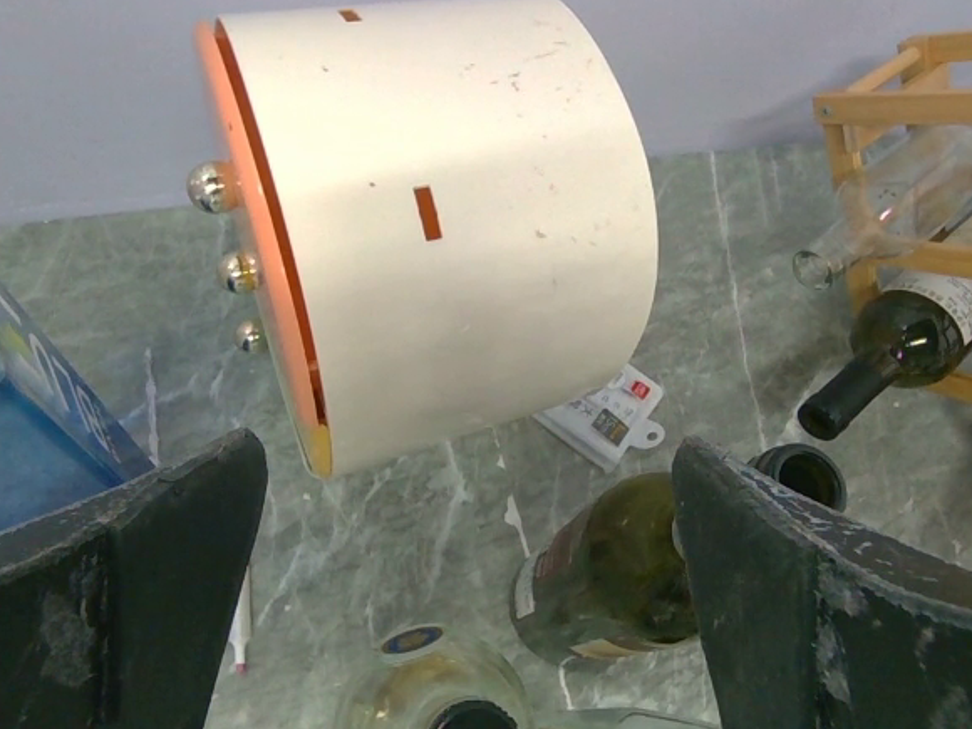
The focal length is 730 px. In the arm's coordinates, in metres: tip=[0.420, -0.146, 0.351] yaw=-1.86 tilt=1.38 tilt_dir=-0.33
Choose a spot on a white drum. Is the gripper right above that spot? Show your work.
White drum: pixel (458, 222)
Where the gripper would land: (385, 643)
Offset right in the image ≈ 0.008 m
Offset up in the image ≈ 0.136 m
Image right, in the arm's axes = (cos(yaw), sin(yaw)) = (cos(-1.86), sin(-1.86)) = (-0.285, -0.958)
Image up, in the arm's axes = (-sin(yaw), cos(yaw)) = (0.958, -0.285)
Move = offset right * image right + offset up * image up = 0.008 * (-0.285, -0.958) + 0.136 * (0.958, -0.285) = (0.128, -0.046) m
New position = tip + move = (0.420, -0.146) + (0.128, -0.046) = (0.548, -0.192) m
Length of the move = sqrt(0.128^2 + (-0.046)^2) = 0.136 m
Lined up (within 0.02 m)? 0.136 >= 0.02, so no
